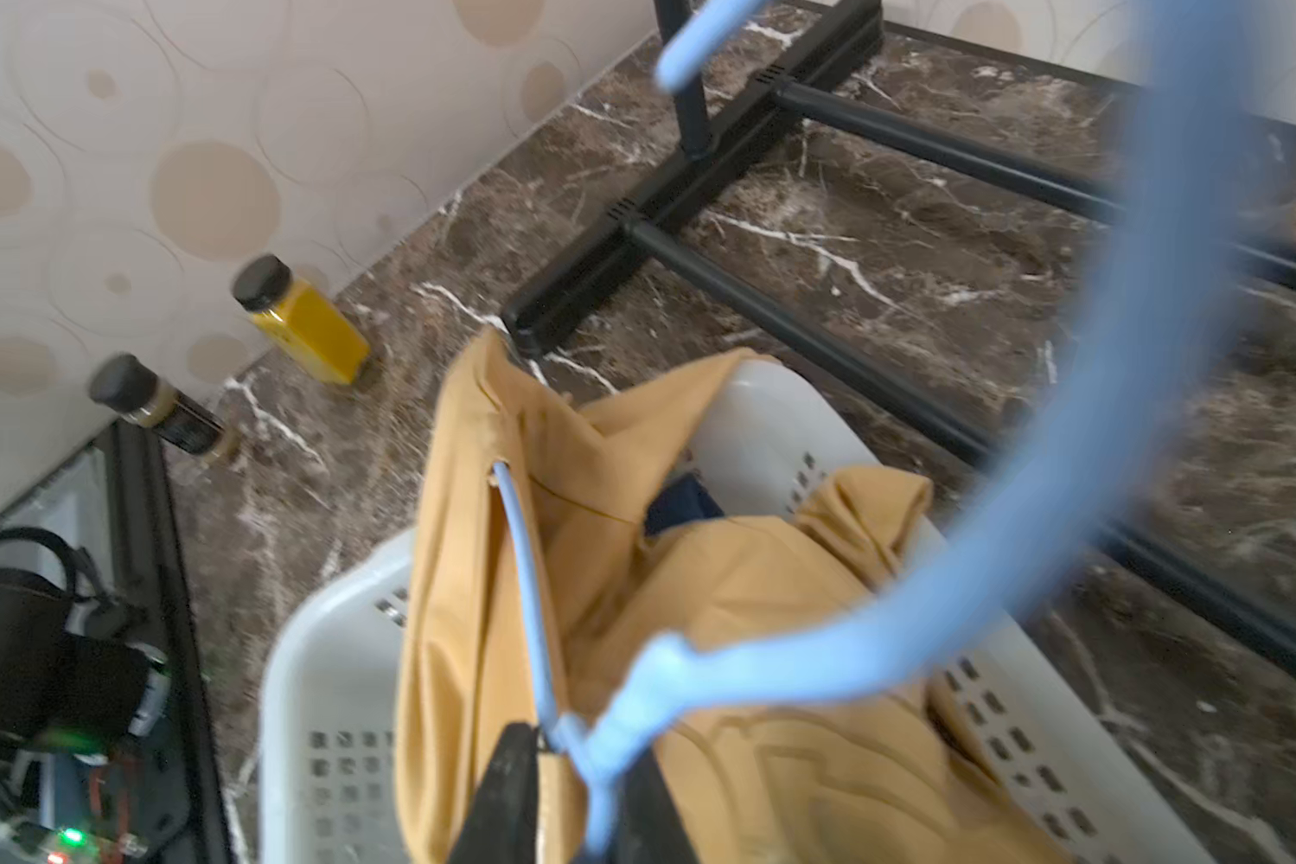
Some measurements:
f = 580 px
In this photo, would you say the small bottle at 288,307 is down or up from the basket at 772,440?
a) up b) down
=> a
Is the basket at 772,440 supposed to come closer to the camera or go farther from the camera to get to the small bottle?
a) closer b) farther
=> b
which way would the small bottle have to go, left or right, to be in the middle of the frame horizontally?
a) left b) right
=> b
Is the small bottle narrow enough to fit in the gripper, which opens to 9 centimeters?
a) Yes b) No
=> a
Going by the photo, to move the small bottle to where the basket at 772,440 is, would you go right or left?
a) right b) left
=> a
